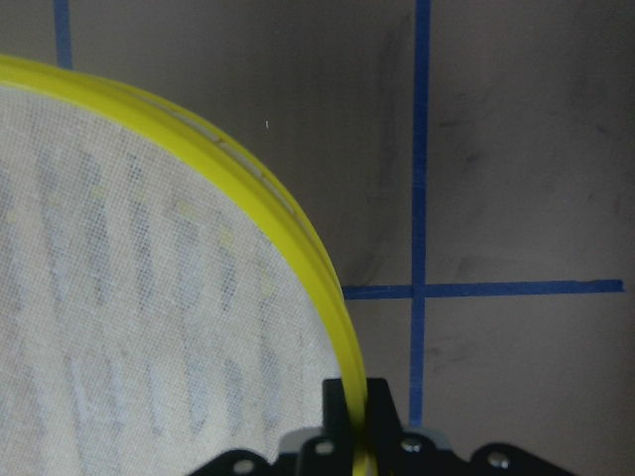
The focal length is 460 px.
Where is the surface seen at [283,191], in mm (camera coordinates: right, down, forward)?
(-14, -14, 154)

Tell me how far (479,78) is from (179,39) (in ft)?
0.673

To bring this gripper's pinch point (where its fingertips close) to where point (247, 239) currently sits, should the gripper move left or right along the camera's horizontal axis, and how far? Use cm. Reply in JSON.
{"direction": "left", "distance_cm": 3.6}

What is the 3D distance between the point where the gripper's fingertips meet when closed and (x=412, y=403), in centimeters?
20.7

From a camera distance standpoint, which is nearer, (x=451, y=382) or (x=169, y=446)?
(x=169, y=446)

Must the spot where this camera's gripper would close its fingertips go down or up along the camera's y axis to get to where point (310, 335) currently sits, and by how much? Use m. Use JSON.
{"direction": "up", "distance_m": 0.025}

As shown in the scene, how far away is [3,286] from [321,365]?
11.3 centimetres

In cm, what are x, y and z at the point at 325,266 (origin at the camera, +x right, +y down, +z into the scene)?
(0.1, 0.9, 13.8)

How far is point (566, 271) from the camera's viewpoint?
0.335m

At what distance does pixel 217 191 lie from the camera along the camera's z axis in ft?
0.484

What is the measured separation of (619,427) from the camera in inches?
13.93

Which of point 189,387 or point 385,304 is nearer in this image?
point 189,387

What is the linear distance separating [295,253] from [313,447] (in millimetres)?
50

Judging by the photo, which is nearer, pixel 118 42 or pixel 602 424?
pixel 118 42

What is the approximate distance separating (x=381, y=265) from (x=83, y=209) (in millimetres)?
220

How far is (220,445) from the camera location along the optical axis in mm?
176

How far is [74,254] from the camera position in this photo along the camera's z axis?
0.155m

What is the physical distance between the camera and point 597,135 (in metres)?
0.321

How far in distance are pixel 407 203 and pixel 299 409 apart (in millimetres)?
193

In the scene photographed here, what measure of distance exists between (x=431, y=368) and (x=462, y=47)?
0.756 feet

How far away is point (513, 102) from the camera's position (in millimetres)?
317

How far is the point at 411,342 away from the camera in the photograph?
34.0cm

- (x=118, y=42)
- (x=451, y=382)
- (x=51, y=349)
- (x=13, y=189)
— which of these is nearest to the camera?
(x=13, y=189)

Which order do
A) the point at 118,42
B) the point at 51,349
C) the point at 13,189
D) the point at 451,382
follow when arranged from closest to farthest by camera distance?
the point at 13,189 < the point at 51,349 < the point at 118,42 < the point at 451,382

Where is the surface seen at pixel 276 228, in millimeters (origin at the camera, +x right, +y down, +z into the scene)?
(-13, -2, 125)

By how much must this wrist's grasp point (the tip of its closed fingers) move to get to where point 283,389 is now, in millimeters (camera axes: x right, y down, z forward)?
(-25, -4, 7)

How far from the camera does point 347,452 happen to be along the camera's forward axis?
0.364 feet
